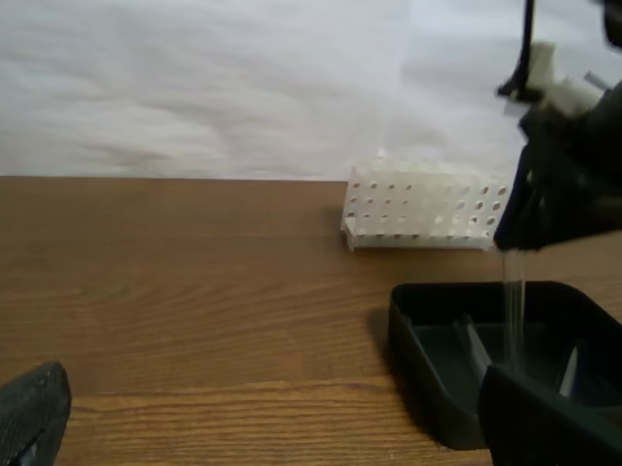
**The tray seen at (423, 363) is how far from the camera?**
Estimated at 30.5cm.

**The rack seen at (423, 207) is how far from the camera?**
Estimated at 50.1cm.

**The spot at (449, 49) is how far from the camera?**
Estimated at 60.5cm.

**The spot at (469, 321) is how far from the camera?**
Estimated at 39.2cm.

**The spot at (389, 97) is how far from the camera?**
Estimated at 62.2cm.

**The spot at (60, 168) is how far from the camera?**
Estimated at 56.9cm.

